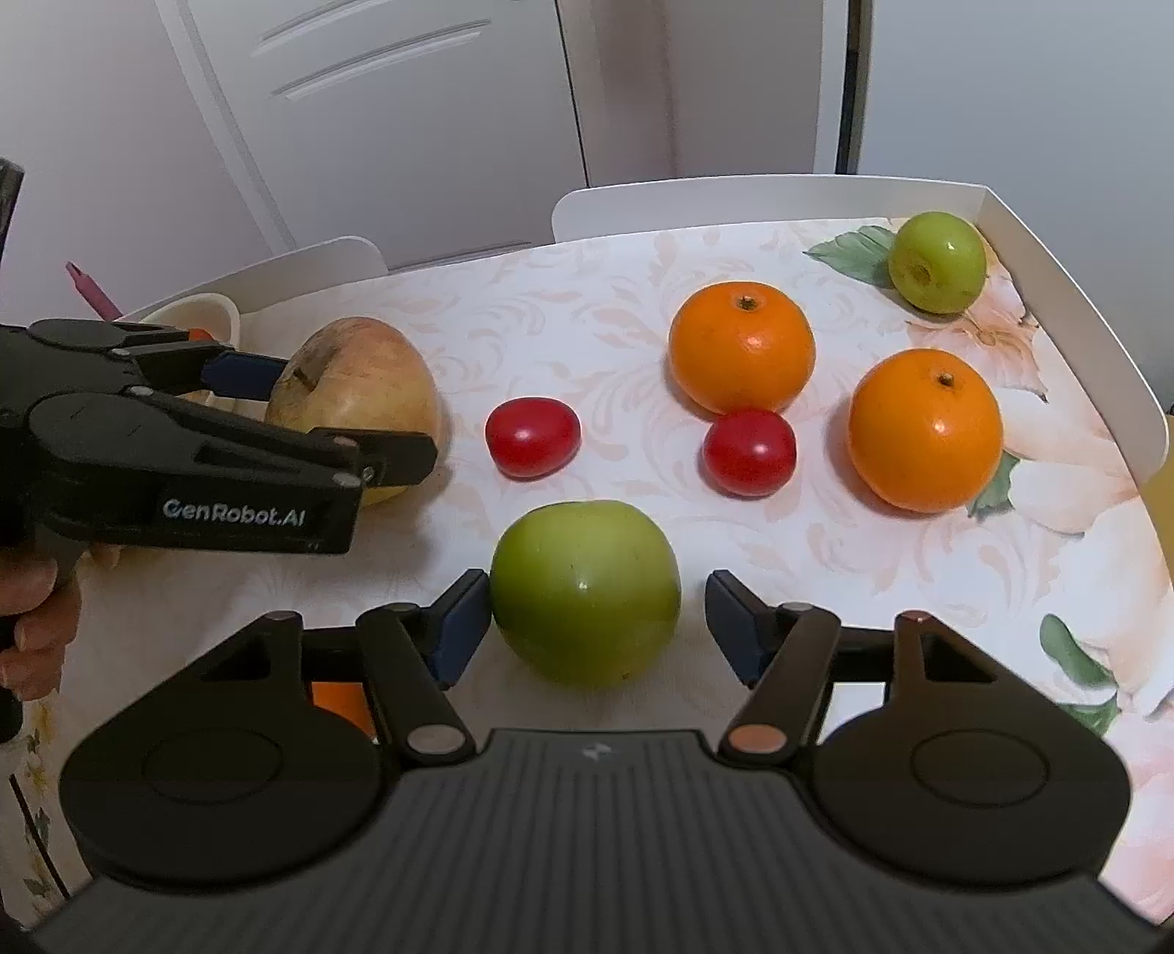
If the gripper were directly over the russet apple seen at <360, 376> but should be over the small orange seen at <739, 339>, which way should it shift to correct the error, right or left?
Right
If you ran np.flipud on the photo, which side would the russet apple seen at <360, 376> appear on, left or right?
Left
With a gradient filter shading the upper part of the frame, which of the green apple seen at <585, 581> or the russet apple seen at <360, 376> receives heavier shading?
The russet apple
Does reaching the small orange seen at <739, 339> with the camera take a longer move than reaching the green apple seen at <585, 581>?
Yes
